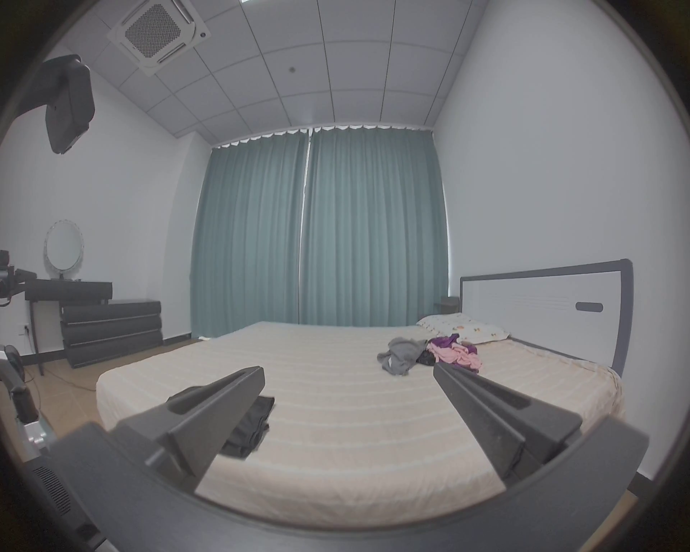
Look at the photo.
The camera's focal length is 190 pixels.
The estimated depth of the spot at pixel (187, 242) from the camera is 2.1 m.
From where the picture was taken, the spot at pixel (382, 249) is about 2.0 m away.
The spot at pixel (483, 171) appears at a camera distance of 1.2 m.
Seen from the camera, the spot at pixel (343, 171) lies at a depth of 2.1 m.
When the spot at pixel (468, 225) and the spot at pixel (497, 203) are compared by distance to the camera, the closer is the spot at pixel (497, 203).
The real-world distance between the spot at pixel (446, 306) and the spot at pixel (382, 249) is approximately 0.9 m.
